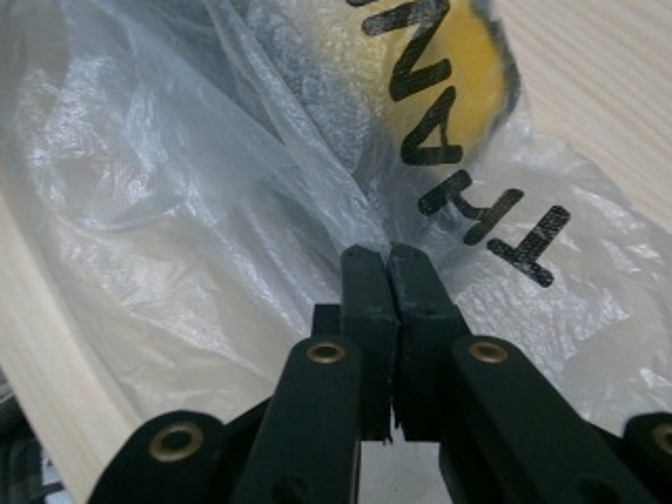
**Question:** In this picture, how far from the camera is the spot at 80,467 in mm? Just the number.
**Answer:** 180

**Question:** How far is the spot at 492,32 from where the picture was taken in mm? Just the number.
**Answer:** 227

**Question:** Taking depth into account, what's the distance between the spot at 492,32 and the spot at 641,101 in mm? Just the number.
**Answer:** 82

